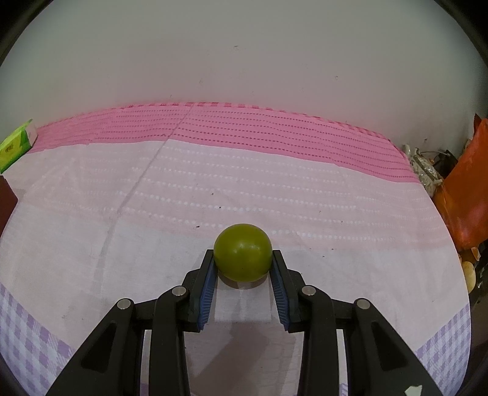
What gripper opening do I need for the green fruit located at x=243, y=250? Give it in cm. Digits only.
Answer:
3.4
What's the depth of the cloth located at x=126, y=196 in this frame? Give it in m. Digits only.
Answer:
0.154
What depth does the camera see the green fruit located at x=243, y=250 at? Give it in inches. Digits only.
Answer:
3.9
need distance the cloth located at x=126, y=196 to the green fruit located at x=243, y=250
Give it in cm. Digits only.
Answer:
12.8
